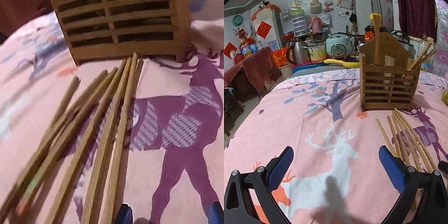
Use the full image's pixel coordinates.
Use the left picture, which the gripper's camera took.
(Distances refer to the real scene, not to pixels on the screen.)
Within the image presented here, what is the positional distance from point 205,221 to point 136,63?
175mm

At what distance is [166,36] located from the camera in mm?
224

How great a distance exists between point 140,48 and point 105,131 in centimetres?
11.1

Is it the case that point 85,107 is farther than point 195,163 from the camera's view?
Yes

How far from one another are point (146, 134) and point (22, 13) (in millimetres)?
1934

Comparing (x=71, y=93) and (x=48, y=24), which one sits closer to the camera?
(x=71, y=93)

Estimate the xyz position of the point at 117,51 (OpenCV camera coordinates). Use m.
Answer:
(0.004, -0.070, 0.258)

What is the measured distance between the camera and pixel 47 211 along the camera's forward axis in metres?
0.146

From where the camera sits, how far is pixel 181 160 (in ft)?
0.454

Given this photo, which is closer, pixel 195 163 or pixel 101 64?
pixel 195 163

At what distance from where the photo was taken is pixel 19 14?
1673 mm

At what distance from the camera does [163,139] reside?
0.155m

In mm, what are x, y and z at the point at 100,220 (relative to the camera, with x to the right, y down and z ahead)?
(-9, 64, 128)

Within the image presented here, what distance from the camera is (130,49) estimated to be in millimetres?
249

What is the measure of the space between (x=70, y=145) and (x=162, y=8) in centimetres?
15.0

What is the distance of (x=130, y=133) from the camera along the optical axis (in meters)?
0.171

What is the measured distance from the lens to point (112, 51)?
262 mm
